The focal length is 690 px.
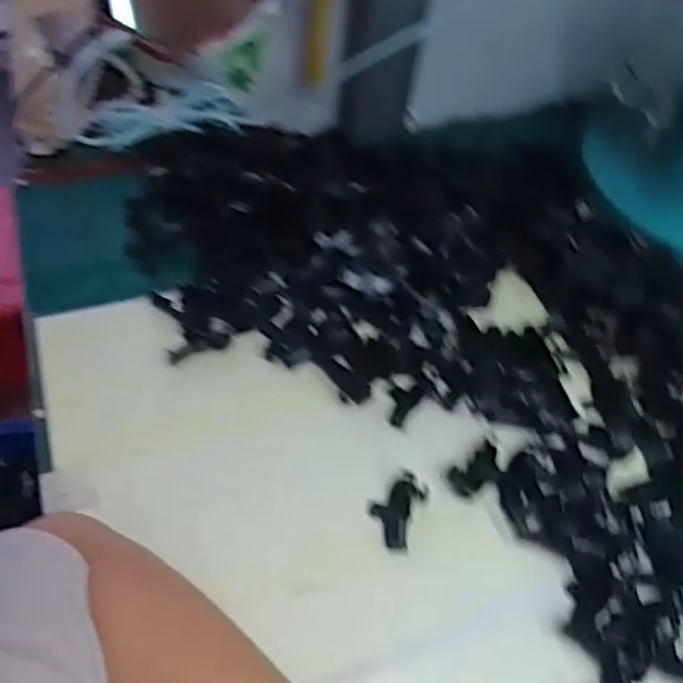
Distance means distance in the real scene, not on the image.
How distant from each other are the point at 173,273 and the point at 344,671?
0.271 meters

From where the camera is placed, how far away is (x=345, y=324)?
0.430 m

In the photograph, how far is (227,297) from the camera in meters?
0.443

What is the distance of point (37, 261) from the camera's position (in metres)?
0.444

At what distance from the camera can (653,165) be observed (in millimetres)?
547

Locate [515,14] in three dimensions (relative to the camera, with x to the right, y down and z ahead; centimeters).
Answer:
(13.8, -25.9, 54.8)

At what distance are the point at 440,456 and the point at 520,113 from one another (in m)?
0.349

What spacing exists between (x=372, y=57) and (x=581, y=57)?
0.651ft

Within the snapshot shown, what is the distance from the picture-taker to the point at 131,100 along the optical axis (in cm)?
52.3

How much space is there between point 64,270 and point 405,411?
0.781 feet

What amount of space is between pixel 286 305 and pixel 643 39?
36.8 centimetres

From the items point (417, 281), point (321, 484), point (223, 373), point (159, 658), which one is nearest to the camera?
point (159, 658)

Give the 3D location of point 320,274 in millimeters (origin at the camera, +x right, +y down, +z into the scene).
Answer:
(-14, -44, 452)

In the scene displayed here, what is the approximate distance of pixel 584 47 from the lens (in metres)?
0.566

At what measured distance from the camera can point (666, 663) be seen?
32.8cm

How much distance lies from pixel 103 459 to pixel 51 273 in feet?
0.468

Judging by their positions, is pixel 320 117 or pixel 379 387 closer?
pixel 379 387

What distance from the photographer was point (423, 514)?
14.21 inches

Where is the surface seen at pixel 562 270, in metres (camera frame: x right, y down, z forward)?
(0.148, -0.048, 0.461)

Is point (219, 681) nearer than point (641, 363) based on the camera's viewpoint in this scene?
Yes

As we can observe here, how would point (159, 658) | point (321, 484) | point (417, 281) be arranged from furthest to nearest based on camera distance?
point (417, 281)
point (321, 484)
point (159, 658)

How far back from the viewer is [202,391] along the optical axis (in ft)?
1.315
